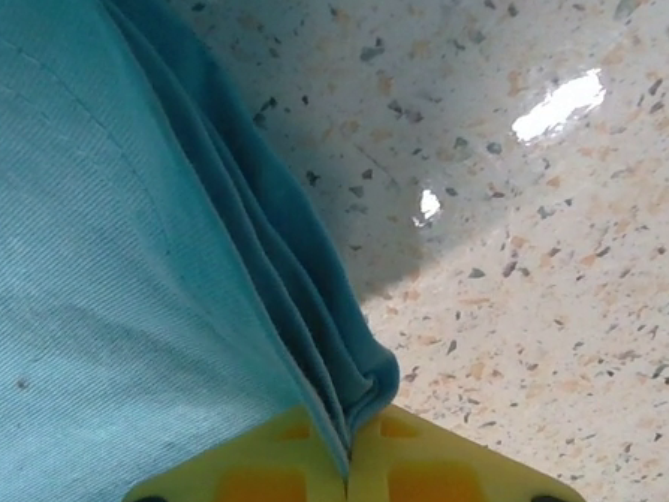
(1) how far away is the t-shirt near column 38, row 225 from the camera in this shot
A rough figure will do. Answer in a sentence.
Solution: The t-shirt near column 38, row 225 appears at a camera distance of 0.09m.
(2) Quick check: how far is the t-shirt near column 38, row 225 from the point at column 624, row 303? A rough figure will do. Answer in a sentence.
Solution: Between the t-shirt near column 38, row 225 and the point at column 624, row 303, the distance is 0.10m.
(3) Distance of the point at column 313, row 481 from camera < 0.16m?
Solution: Yes.
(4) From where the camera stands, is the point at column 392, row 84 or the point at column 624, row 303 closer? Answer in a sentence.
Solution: Looking at the point at column 392, row 84 and the point at column 624, row 303, the camera sits closer to the point at column 392, row 84.
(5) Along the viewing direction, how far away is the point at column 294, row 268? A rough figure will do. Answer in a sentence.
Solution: The point at column 294, row 268 lies at roughly 0.09m from the camera.
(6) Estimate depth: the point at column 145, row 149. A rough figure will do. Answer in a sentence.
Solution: Along the camera's viewing axis, the point at column 145, row 149 is 0.08m out.
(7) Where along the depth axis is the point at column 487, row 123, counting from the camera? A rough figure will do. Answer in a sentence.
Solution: The distance between the camera and the point at column 487, row 123 comes out to 0.09m.
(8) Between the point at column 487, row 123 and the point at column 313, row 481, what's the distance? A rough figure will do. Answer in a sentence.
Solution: Measured point to point, the point at column 487, row 123 and the point at column 313, row 481 are 0.05m apart.
